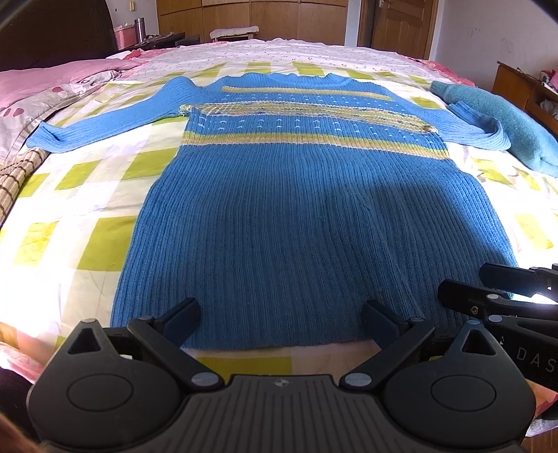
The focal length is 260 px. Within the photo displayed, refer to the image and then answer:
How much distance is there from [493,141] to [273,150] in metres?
0.35

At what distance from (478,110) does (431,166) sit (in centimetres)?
31.8

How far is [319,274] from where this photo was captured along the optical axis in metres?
0.16

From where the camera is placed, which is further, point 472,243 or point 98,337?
point 472,243

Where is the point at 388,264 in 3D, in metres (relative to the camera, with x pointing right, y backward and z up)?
(0.066, -0.151, -0.014)

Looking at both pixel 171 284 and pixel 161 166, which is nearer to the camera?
pixel 171 284

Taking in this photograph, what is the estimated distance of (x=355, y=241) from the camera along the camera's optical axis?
16.8 cm

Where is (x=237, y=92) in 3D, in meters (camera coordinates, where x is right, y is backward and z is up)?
(-0.066, -0.346, 0.228)

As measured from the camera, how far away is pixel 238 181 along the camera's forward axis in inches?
8.40

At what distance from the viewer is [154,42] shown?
104.4 centimetres

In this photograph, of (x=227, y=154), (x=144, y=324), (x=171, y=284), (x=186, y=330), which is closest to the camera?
(x=144, y=324)

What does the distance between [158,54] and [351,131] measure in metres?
1.22

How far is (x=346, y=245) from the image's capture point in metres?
0.17

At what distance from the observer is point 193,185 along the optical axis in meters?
0.21

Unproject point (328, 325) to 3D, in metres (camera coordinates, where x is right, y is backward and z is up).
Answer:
(0.027, -0.139, -0.047)

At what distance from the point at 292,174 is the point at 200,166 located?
87mm

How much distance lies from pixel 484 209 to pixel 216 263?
25.2 cm

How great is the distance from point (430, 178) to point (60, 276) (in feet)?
1.15

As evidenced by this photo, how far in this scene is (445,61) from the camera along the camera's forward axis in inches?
75.95

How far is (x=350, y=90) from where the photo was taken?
37.3cm

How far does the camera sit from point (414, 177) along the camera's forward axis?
0.730 feet

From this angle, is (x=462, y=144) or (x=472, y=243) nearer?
(x=472, y=243)

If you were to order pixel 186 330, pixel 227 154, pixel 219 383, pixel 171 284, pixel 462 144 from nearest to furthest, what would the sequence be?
pixel 219 383
pixel 186 330
pixel 171 284
pixel 227 154
pixel 462 144
